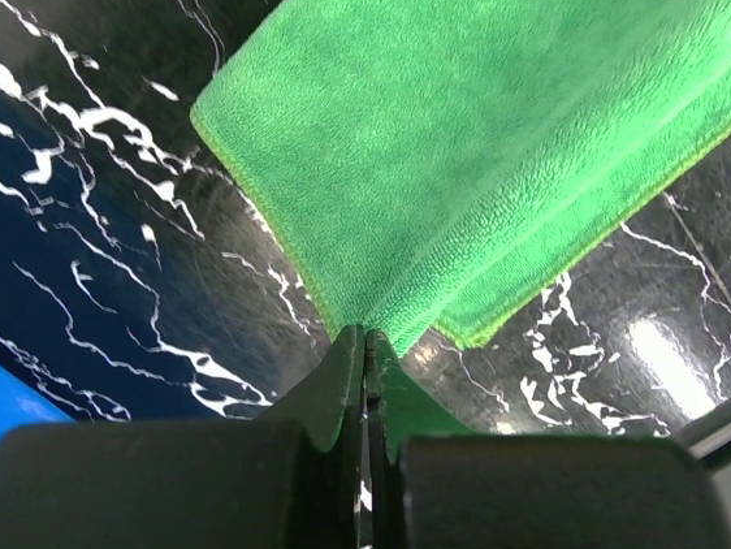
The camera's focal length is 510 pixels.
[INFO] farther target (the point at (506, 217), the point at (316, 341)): The point at (316, 341)
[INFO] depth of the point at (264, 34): 0.18 m
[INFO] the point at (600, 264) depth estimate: 0.23 m
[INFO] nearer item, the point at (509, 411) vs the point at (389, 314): The point at (389, 314)
